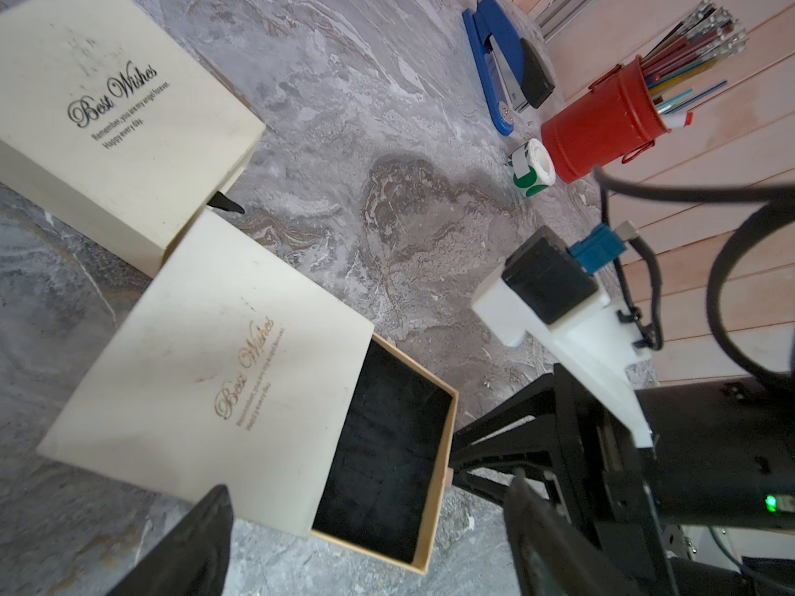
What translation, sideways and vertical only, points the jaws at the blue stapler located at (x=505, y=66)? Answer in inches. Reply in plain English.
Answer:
6.0 inches to the right and 5.6 inches up in the tool frame.
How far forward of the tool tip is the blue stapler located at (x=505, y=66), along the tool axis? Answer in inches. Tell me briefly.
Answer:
15.1 inches along the approach axis.
